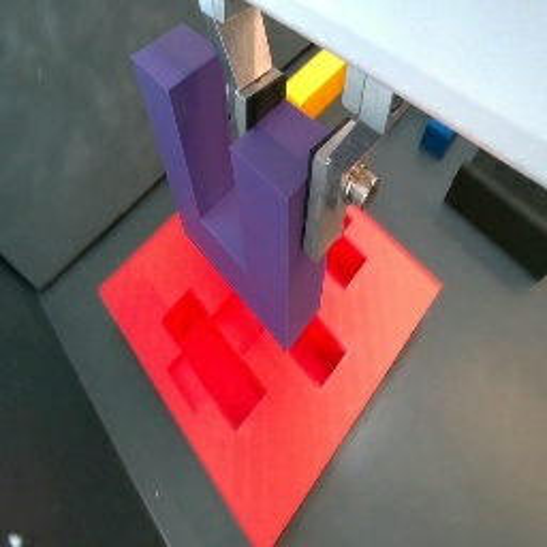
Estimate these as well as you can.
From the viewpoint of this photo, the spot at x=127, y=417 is 33 centimeters away.
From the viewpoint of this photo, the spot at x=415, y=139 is 44 centimeters away.
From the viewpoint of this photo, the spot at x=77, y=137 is 38 centimeters away.
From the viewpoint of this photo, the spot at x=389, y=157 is 44 centimeters away.
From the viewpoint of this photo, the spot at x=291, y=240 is 14 centimeters away.
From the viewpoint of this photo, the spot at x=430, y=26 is 6 centimeters away.
